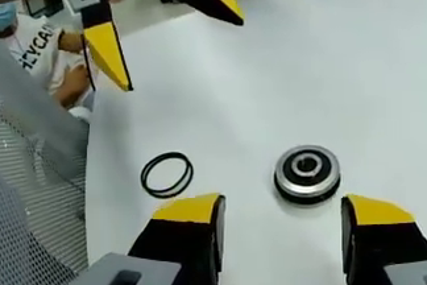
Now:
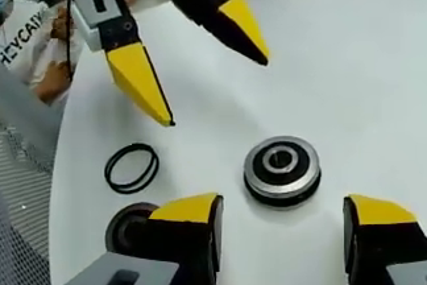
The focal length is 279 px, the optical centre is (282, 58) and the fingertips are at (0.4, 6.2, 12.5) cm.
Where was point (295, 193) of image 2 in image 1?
[318, 193]
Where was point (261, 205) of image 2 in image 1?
[289, 203]
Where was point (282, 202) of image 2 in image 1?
[307, 201]
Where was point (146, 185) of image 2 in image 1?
[182, 190]
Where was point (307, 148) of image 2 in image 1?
[329, 155]
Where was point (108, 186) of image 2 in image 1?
[145, 191]
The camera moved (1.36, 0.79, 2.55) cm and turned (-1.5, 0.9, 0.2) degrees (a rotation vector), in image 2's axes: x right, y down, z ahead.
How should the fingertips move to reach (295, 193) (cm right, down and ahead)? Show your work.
Match in image 1: (318, 193)
Lens distortion: too large to triangulate
Depth ≈ 13.0 cm
Right of the camera ≈ 0.6 cm
Down from the camera ≈ 6.8 cm
Offset = (right, down, depth) − fingertips = (0.6, 6.8, 13.0) − (0.4, 6.2, 12.5) = (0.2, 0.6, 0.5) cm
Would closing now pinch that exact spot? yes
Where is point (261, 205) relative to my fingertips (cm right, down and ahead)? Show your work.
Match in image 1: (289, 203)
Lens distortion: too large to triangulate
Depth ≈ 14.0 cm
Right of the camera ≈ -1.2 cm
Down from the camera ≈ 8.2 cm
Offset = (right, down, depth) − fingertips = (-1.2, 8.2, 14.0) − (0.4, 6.2, 12.5) = (-1.6, 2.0, 1.5) cm
Would closing now pinch that exact spot? no
